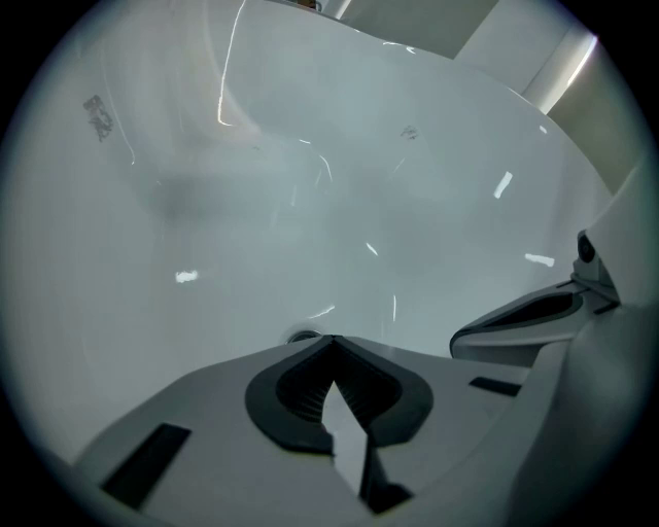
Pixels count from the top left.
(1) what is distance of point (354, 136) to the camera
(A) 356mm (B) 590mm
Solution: (A) 356mm
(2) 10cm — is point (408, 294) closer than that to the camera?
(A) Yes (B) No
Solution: (B) No
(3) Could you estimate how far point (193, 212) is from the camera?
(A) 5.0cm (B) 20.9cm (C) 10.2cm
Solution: (B) 20.9cm
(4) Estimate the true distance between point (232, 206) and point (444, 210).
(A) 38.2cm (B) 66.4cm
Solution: (A) 38.2cm
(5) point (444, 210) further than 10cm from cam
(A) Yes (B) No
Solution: (A) Yes
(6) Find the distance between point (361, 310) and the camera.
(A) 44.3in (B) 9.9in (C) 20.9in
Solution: (B) 9.9in
